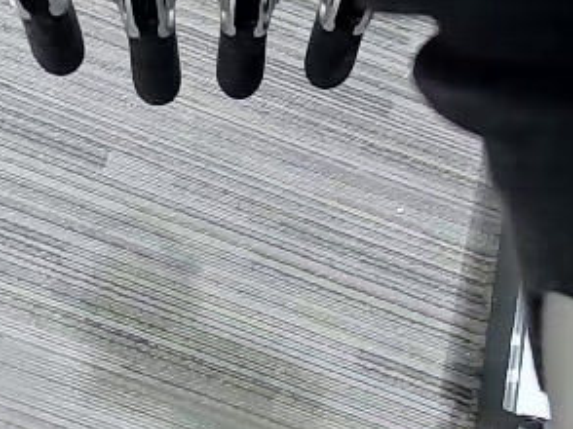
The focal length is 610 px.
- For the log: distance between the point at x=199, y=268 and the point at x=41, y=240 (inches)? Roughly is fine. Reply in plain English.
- Straight-line distance, the point at x=199, y=268 to the point at x=41, y=240: 6 inches.
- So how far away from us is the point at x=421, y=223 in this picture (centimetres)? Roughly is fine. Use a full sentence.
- Measured from the camera, the point at x=421, y=223 is 66 centimetres away.
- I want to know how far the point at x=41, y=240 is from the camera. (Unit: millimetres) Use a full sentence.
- Seen from the camera, the point at x=41, y=240 lies at a depth of 562 millimetres.
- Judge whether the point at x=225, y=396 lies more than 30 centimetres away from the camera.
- yep
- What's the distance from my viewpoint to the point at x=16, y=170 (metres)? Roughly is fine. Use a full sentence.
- The point at x=16, y=170 is at a depth of 0.58 metres.
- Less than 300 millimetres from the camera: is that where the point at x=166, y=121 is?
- nope
